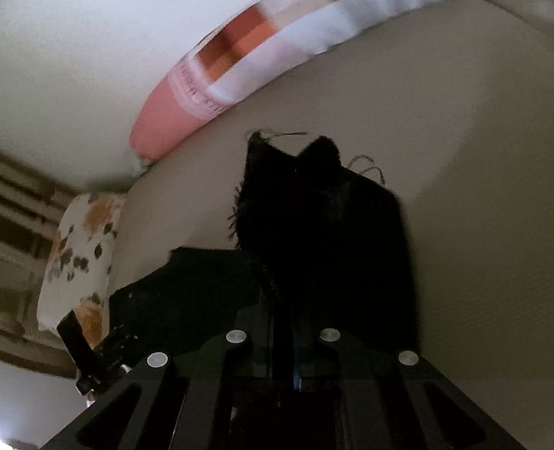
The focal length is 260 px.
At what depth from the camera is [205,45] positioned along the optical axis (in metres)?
0.396

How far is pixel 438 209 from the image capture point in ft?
0.655

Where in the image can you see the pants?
(322, 221)

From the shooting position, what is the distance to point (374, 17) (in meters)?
0.299

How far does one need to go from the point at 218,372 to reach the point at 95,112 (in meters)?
0.868

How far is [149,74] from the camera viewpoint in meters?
0.505

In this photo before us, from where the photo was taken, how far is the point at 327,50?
37.9 centimetres

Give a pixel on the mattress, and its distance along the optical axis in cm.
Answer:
(488, 187), 17.0 cm

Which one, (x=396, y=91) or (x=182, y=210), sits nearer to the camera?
(x=396, y=91)

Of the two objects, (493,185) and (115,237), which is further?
(115,237)

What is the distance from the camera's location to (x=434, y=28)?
0.806 ft

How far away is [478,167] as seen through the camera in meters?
0.181

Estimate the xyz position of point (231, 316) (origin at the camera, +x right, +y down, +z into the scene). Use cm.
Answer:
(-5.8, 11.7, 30.9)

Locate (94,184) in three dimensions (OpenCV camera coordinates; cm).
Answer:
(-86.3, -18.6, 97.4)

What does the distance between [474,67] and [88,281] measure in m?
1.103

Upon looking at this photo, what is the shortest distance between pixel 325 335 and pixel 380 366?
0.022 metres

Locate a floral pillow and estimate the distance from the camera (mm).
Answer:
(78, 258), 730 mm

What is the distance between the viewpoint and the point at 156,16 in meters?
0.364

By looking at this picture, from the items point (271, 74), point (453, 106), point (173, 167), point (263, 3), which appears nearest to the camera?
point (453, 106)

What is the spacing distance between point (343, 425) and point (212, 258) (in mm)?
346
